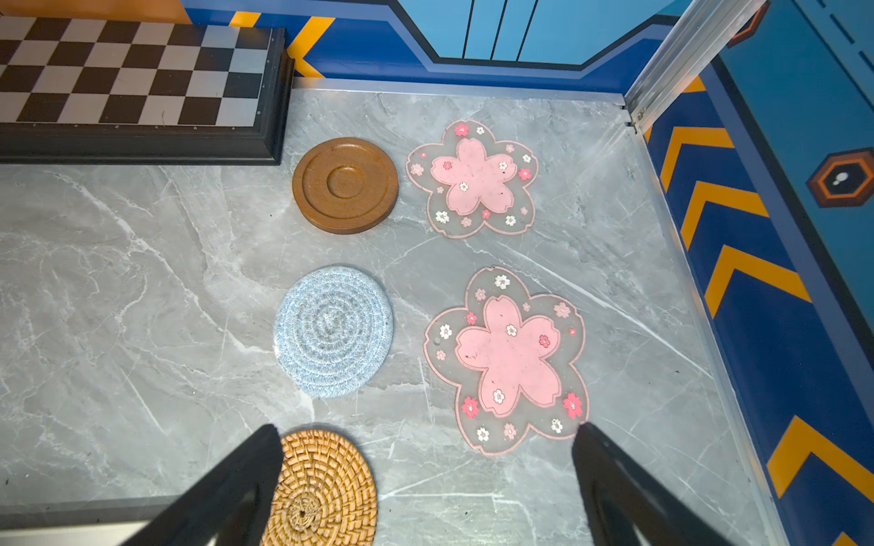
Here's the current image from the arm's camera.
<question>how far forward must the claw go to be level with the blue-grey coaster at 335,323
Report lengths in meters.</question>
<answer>0.168 meters along the approach axis.</answer>
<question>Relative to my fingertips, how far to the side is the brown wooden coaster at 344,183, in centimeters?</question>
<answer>8.4 centimeters to the left, approximately.</answer>
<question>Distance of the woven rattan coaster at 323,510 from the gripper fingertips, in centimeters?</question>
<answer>About 19.7 centimeters straight-line.</answer>
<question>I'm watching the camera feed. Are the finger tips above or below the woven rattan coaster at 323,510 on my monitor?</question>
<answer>In the photo, the finger tips are above the woven rattan coaster at 323,510.</answer>
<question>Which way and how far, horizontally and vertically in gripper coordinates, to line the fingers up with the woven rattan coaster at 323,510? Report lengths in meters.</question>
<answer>To line the gripper up with the woven rattan coaster at 323,510 in its own frame, it should move 0.075 meters to the left and 0.170 meters down.</answer>
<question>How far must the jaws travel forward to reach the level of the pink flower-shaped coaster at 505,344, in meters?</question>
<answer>Estimated 0.162 meters.</answer>
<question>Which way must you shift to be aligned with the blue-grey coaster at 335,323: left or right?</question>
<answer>From what I can see, left.</answer>
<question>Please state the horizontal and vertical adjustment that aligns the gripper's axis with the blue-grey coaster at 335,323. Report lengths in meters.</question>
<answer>The in-plane displacement from the gripper axis to the blue-grey coaster at 335,323 amounts to 0.081 meters to the left and 0.084 meters down.</answer>
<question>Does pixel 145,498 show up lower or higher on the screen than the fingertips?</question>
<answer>Pixel 145,498 is lower in the image.</answer>
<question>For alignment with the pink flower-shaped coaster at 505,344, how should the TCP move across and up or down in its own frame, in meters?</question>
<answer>Move 0.076 meters to the right and 0.103 meters down.</answer>
